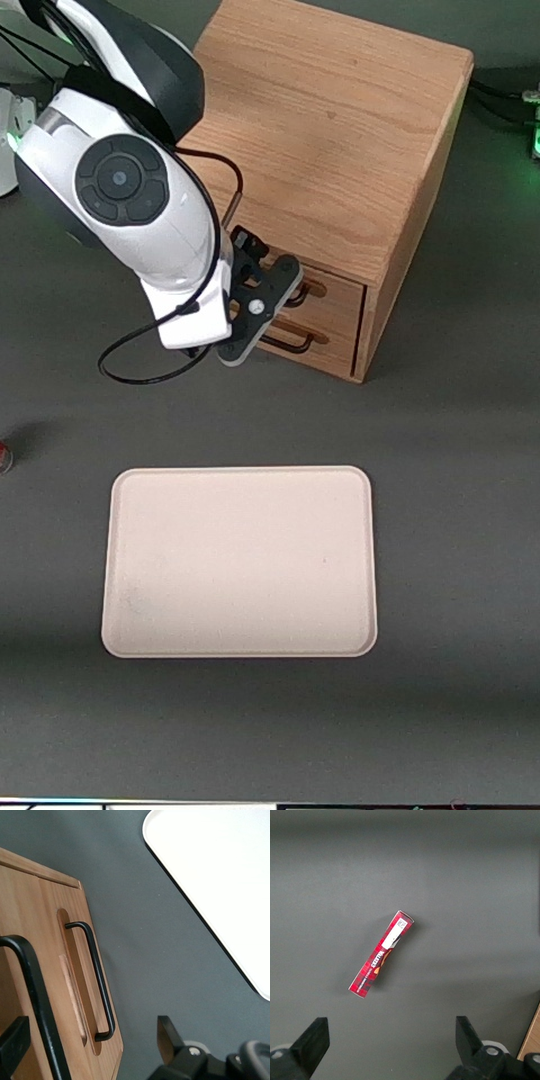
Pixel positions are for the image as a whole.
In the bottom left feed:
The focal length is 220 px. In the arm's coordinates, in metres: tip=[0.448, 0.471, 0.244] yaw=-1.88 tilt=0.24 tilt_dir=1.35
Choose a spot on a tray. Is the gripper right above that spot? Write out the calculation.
Tray: at (237, 888)
Spot straight below the gripper: (133, 952)
Error right in the picture ≈ 0.168 m
Error up in the picture ≈ 0.109 m
Picture right, in the arm's axes = (cos(yaw), sin(yaw)) = (cos(-1.88), sin(-1.88)) = (-0.304, -0.953)
Picture up, in the arm's axes = (-sin(yaw), cos(yaw)) = (0.953, -0.304)
Move = error right · picture right + error up · picture up = 0.168 · (-0.304, -0.953) + 0.109 · (0.953, -0.304) = (0.053, -0.193) m
Target = tip + move = (0.448, 0.471) + (0.053, -0.193) = (0.501, 0.278) m
Length of the move = √(0.053² + (-0.193)²) = 0.200 m
Lined up (within 0.02 m)? 0.200 ≥ 0.02, so no
